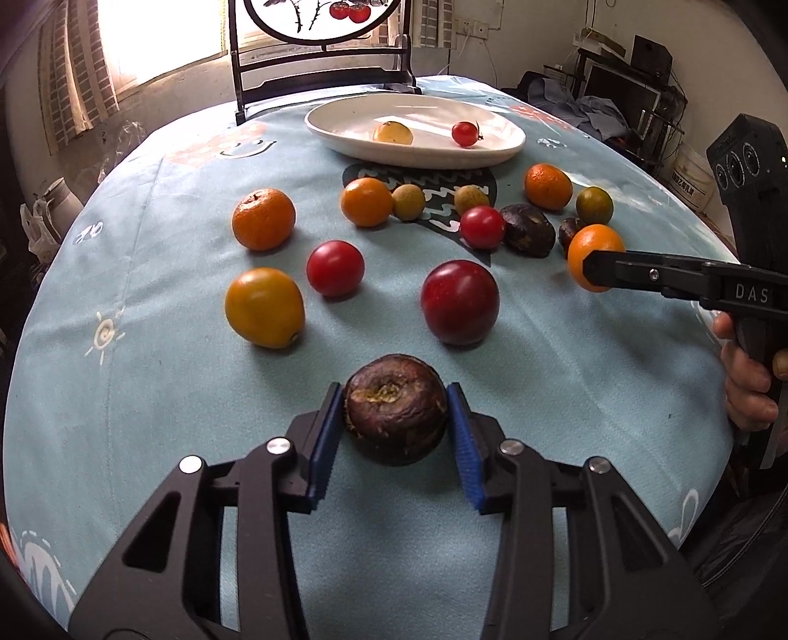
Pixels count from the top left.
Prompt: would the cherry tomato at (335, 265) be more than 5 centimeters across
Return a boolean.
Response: False

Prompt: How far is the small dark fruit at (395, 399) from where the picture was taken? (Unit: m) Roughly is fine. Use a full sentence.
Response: The z-distance from the camera to the small dark fruit at (395, 399) is 0.10 meters.

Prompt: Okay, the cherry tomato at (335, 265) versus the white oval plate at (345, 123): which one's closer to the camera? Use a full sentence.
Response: The cherry tomato at (335, 265) and the white oval plate at (345, 123) differ in depth, and the closer of them is the cherry tomato.

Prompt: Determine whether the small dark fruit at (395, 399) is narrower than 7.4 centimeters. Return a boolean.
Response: True

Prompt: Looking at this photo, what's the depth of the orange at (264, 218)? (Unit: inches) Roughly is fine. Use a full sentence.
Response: Relative to the camera, the orange at (264, 218) sits at a depth of 7 inches.

